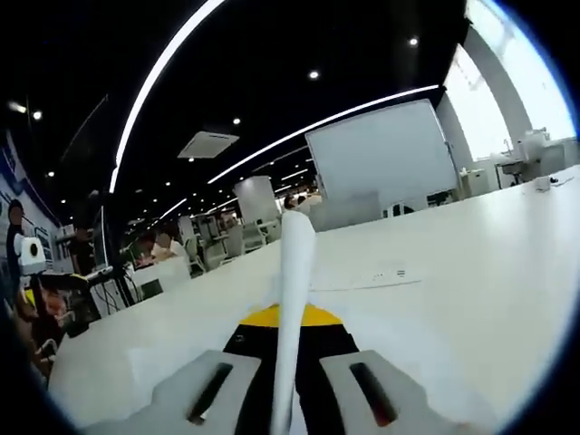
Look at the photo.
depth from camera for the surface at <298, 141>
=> 462.5 cm.
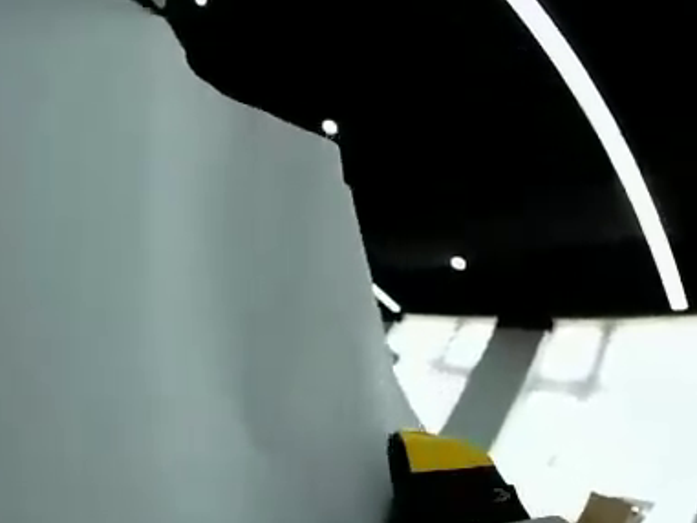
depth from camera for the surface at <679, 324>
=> 197.3 cm.
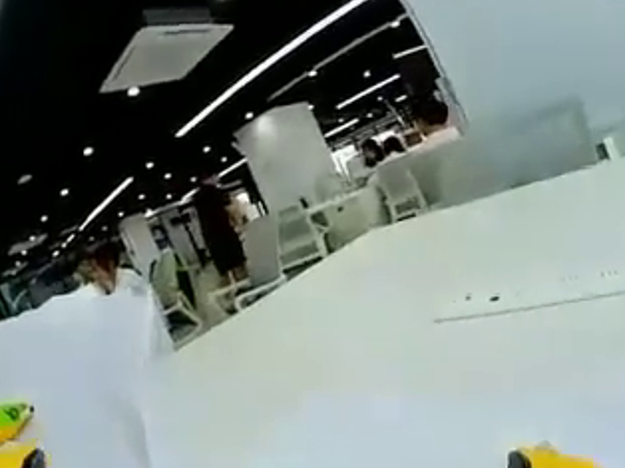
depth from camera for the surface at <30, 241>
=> 424.8 cm.
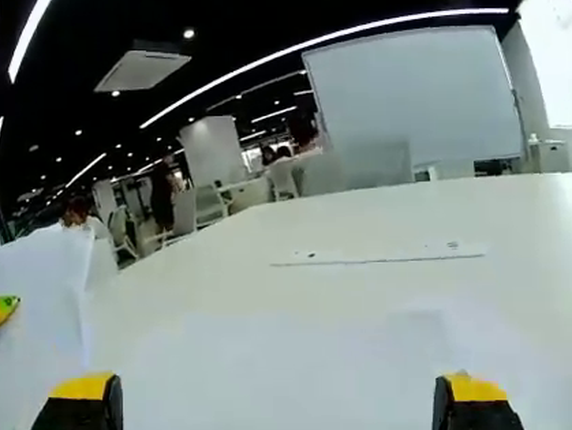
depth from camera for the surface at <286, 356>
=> 20.4 cm.
